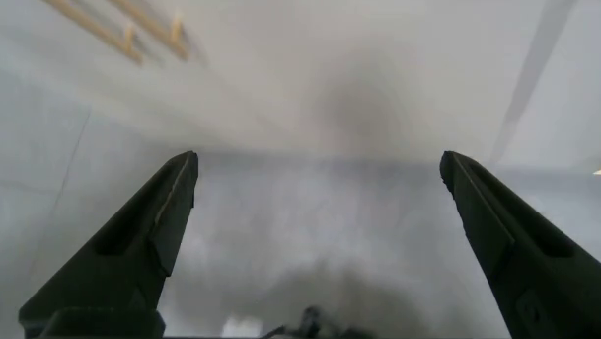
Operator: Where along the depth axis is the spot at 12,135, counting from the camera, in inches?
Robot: 23.6 inches from the camera.
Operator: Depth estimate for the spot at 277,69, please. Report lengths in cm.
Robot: 34.2 centimeters from the camera.
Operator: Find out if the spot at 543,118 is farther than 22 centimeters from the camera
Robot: Yes.
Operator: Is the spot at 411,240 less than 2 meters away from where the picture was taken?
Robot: Yes.
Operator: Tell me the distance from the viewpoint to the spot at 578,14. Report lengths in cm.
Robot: It's roughly 20.8 centimeters from the lens.
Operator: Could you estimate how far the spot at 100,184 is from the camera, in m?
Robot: About 0.754 meters.
